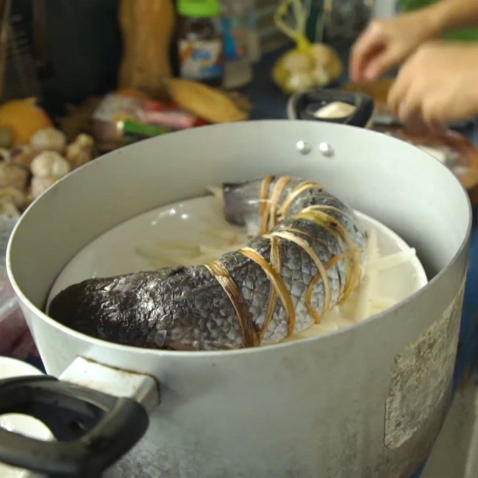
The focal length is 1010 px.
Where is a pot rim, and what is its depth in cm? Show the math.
Location: (250, 349)
Opposite edges: (27, 306), (468, 230)
Span in pixels = √((468 - 27)² + (306 - 230)²) = 448 px
Actual span ≈ 31.0 cm
Depth = focal length · actual span / span in pixels = 1010 · 31.0 / 448 = 69.9 cm
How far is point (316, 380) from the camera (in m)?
0.70
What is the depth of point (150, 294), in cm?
80.9
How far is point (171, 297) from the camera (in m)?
0.80
